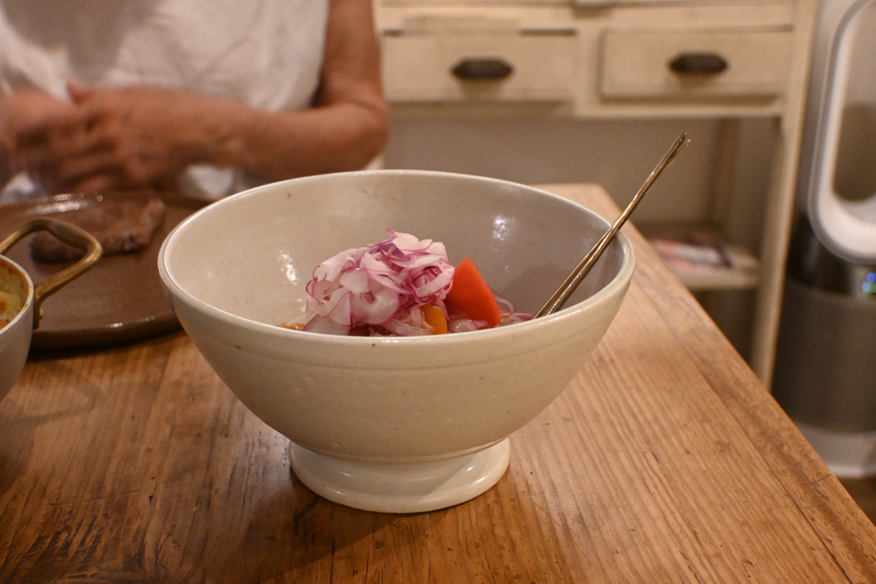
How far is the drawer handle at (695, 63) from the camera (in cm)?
159.0
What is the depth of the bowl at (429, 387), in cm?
51.5
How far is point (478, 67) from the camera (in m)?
1.523
